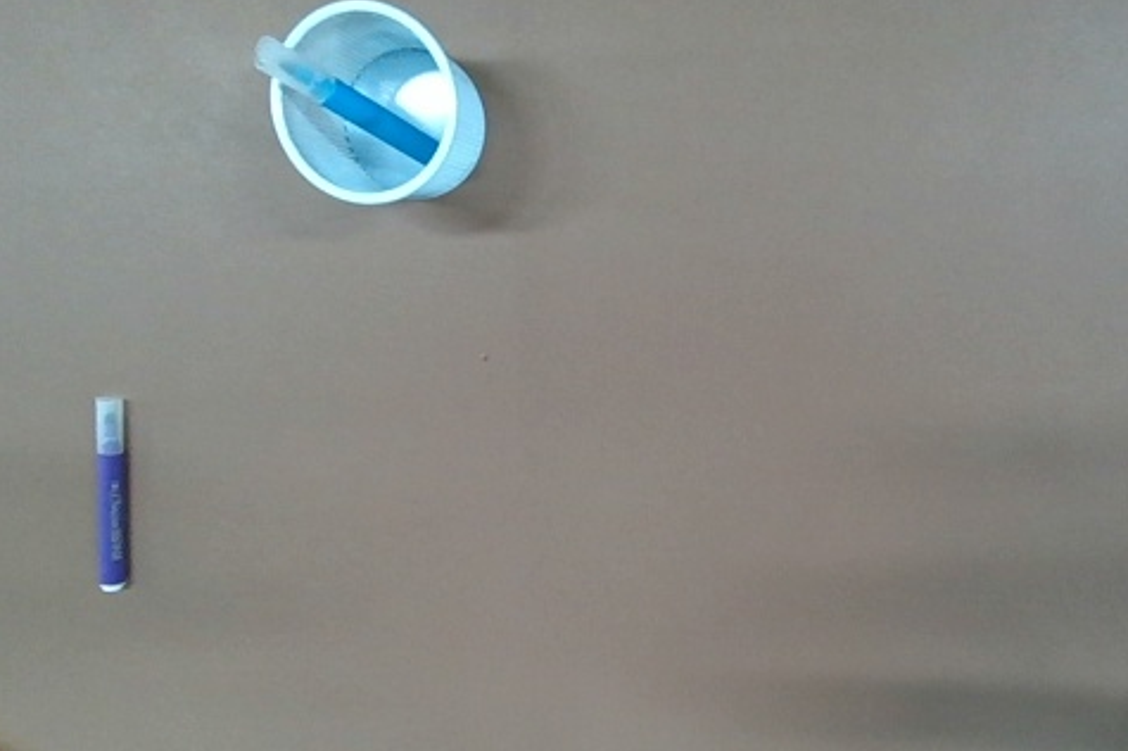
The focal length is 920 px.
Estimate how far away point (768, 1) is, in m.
0.495
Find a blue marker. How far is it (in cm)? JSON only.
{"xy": [112, 509], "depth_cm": 58.6}
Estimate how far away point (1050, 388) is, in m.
0.549
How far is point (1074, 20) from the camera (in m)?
0.490
